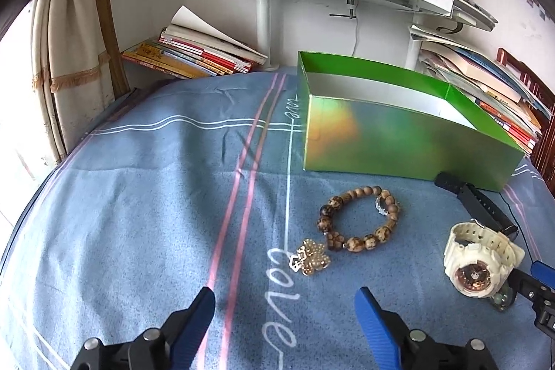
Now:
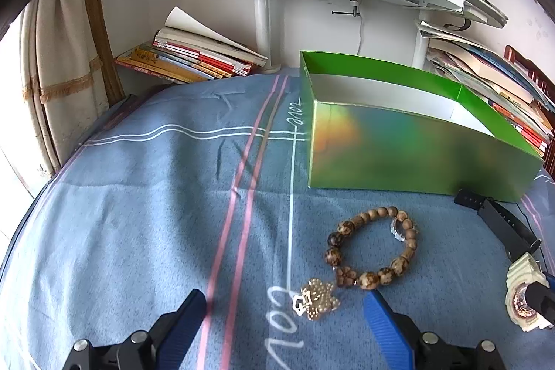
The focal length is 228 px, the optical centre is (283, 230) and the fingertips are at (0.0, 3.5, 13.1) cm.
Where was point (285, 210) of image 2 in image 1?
[283, 188]
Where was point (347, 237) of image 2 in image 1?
[336, 210]
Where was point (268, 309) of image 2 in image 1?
[268, 267]
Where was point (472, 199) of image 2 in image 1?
[452, 184]
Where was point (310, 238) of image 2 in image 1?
[305, 210]
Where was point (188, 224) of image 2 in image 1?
[198, 198]
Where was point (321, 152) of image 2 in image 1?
[314, 139]
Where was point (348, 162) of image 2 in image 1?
[339, 150]
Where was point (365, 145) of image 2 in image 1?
[355, 135]
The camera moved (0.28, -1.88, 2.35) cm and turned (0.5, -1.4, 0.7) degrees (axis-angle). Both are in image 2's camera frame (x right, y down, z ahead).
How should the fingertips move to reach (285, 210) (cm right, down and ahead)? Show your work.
Match in image 1: (283, 188)
Lens distortion: small
With the camera's turn undone = (283, 188) rotated by (-0.5, 1.4, -0.7) degrees = (288, 190)
Shift in y = 190 - 210 = -20 px
Pixels from centre = 190 - 230 = -40 px
Depth = (focal length * move down - pixels from centre * move ahead) / shift = (228 * (-1.88) - (-40) * 2.35) / (-20) = (-428.64 - (-94)) / (-20) = -334.64 / (-20) = 16.7 cm
Right of the camera = (x - centre x) * depth / focal length = (285 - 283) * 16.7 / 228 = 0.1 cm
Down from the camera = (y - centre y) * depth / focal length = (210 - 230) * 16.7 / 228 = -1.5 cm
From the fingertips = (right, down, depth) - fingertips = (0.1, -1.5, 16.7) - (0.0, 3.5, 13.1) = (0.1, -5.0, 3.6) cm
Between the fingers? no
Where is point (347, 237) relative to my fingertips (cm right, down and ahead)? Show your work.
Match in image 1: (336, 210)
Lens distortion: small
With the camera's turn undone = (336, 210) rotated by (-0.5, 1.4, -0.7) degrees = (342, 211)
Shift in y = 211 - 237 = -26 px
Pixels from centre = 211 - 230 = -19 px
Depth = (focal length * move down - pixels from centre * move ahead) / shift = (228 * (-1.88) - (-19) * 2.35) / (-26) = (-428.64 - (-44.65)) / (-26) = -383.99 / (-26) = 14.8 cm
Right of the camera ≈ 4.3 cm
Down from the camera ≈ 0.5 cm
From the fingertips = (right, down, depth) - fingertips = (4.3, 0.5, 14.8) - (0.0, 3.5, 13.1) = (4.3, -3.0, 1.7) cm
Between the fingers? no
